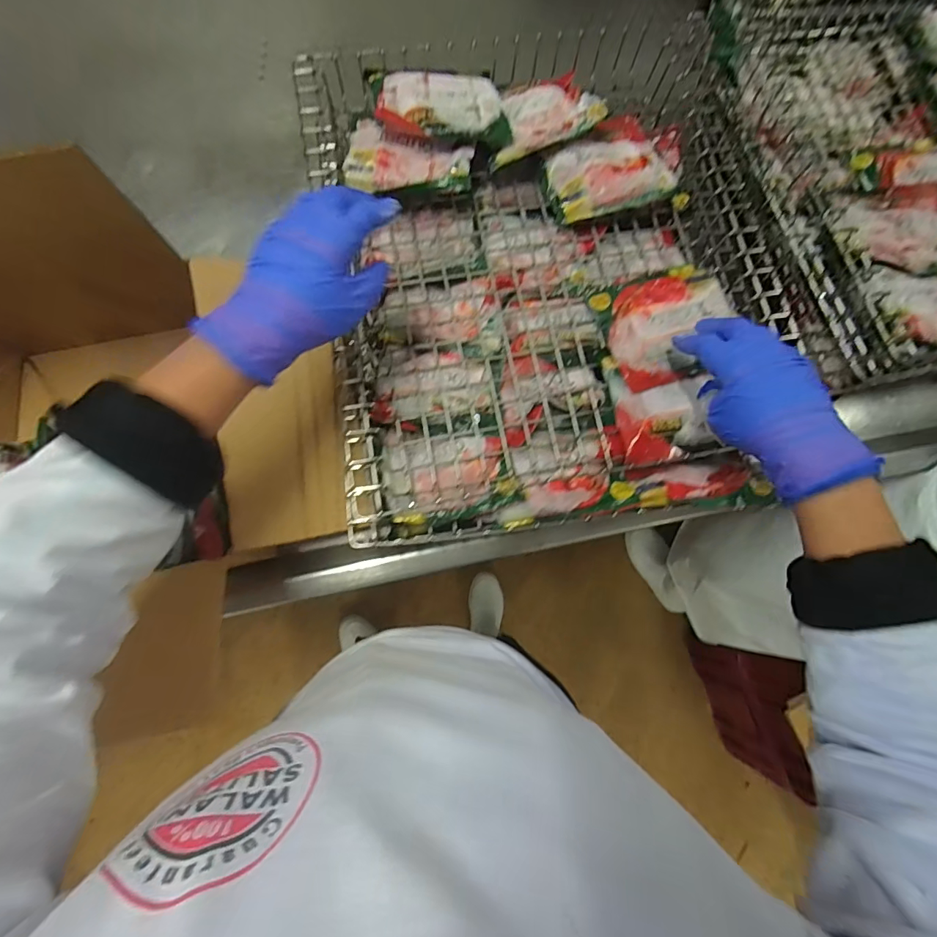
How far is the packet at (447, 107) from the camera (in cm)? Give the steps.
Edge pixels: (373, 101), (502, 111)
Physical size ≈ 14.4 cm
Size in pixels = √((502 - 373)² + (111 - 101)²) = 129 px
Focal length ≈ 450 px
Depth = focal length × physical size / size in pixels = 450 × 14.4 / 129 = 50.2 cm
